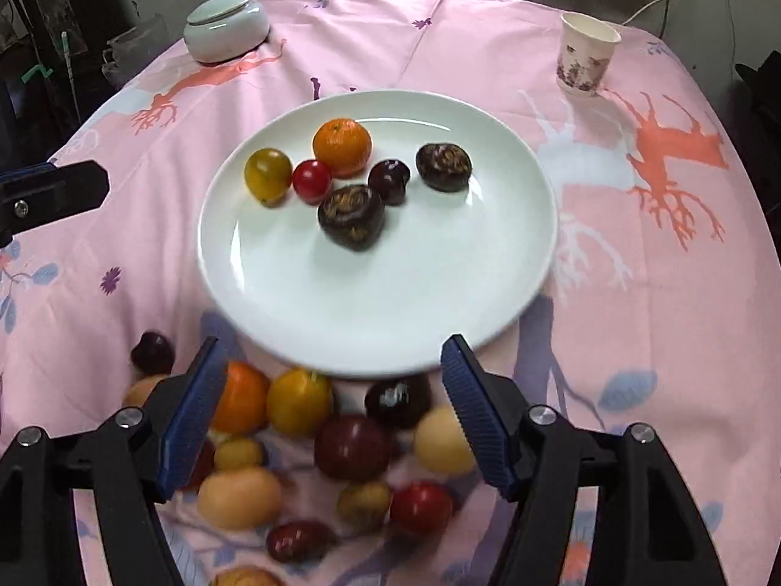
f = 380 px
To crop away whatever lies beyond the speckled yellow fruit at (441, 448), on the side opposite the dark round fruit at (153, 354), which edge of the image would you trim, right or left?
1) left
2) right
2)
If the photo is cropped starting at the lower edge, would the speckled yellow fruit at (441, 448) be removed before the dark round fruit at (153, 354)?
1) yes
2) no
1)
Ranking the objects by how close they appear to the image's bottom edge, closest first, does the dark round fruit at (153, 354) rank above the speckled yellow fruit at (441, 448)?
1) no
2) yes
1)
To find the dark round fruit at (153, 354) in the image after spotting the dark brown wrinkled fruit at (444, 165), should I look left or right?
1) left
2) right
1)
